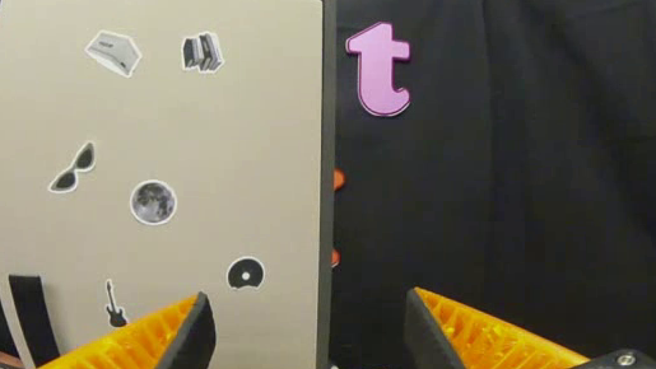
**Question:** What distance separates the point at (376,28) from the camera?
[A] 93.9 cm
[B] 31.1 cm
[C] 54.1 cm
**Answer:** A

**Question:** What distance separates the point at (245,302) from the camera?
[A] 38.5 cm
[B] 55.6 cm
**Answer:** A

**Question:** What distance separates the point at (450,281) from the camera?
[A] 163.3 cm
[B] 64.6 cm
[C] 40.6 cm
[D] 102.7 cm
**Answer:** D

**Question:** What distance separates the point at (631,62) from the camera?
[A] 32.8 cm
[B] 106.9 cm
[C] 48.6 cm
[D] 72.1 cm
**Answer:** D

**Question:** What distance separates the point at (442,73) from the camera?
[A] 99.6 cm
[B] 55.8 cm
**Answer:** A

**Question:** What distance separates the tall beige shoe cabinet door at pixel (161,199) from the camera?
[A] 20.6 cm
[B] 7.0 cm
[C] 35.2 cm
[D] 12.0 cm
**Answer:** C

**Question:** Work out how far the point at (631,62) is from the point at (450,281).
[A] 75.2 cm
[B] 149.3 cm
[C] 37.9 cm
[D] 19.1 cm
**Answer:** A

